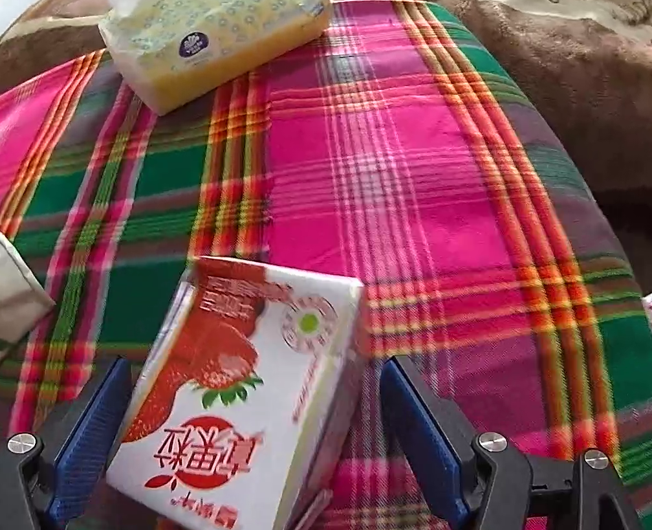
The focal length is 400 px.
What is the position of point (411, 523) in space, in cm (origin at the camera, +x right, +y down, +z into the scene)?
(2.9, 7.6, 9.9)

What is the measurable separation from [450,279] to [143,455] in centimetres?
11.3

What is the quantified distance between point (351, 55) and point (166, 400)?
0.218 metres

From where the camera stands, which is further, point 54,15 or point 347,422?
point 54,15

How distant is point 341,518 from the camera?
101 millimetres

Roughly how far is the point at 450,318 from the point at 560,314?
0.045 meters

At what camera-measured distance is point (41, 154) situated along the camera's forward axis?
0.678ft

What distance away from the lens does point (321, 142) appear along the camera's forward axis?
0.590 ft

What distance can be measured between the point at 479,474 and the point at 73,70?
0.374m

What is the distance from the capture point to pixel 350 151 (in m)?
0.175

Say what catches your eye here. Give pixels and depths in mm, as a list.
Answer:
- yellow tissue pack [210, 24]: 182 mm
- strawberry milk carton [242, 401]: 90 mm

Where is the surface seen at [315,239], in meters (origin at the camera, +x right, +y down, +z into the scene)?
(-0.004, -0.010, 0.153)

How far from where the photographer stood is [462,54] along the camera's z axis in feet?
0.718

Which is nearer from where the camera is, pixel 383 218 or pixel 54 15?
pixel 383 218

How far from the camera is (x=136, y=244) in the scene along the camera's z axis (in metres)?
0.159

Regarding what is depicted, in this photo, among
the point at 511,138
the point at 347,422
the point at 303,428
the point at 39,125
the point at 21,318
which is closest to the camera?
the point at 303,428

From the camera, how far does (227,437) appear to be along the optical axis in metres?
0.086

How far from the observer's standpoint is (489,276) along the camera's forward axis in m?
0.139
